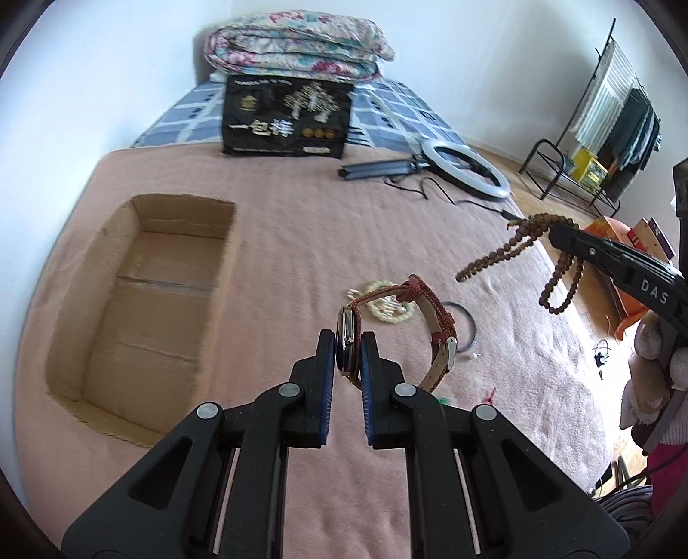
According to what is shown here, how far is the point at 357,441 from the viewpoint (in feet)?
0.688

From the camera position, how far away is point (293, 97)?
386mm

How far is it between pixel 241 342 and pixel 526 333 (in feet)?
1.261

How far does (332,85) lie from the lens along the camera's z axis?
38.5cm

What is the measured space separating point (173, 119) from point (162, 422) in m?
0.753

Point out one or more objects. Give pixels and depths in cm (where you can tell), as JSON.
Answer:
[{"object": "open cardboard box", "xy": [141, 301], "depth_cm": 23.4}, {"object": "pale bead bracelet", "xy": [388, 307]}, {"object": "wristwatch", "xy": [352, 339], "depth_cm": 10.7}, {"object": "pink blanket", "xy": [301, 223], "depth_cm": 35.8}, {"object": "thin blue bangle", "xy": [467, 322]}]

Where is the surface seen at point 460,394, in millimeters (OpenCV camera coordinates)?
(129, 138, 255)

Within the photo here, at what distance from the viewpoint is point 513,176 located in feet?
4.983

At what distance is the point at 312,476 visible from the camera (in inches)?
7.20

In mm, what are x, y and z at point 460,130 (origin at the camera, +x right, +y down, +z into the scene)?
(822, -1003, 1565)

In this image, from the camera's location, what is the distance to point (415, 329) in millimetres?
295

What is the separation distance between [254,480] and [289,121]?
0.490m

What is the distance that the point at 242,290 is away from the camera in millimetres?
280

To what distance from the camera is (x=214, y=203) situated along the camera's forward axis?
0.269 meters

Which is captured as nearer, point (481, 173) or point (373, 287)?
point (373, 287)

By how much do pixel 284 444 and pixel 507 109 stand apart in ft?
7.134

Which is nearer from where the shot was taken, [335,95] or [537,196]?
[335,95]
